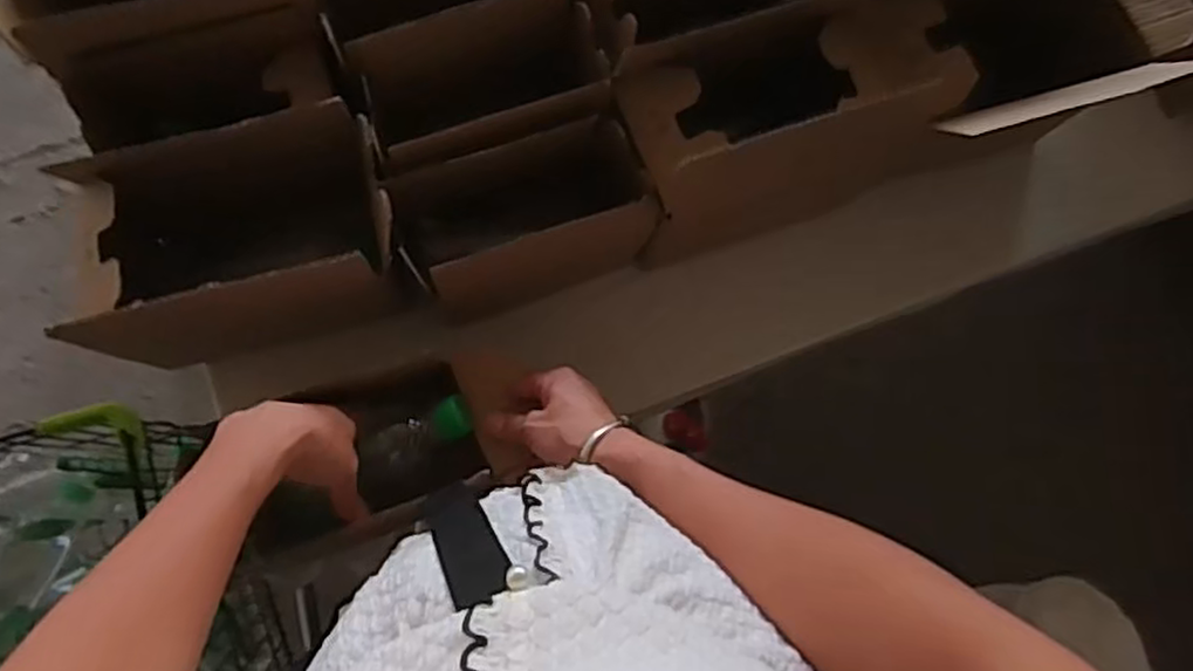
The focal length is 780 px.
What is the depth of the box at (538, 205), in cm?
69.2
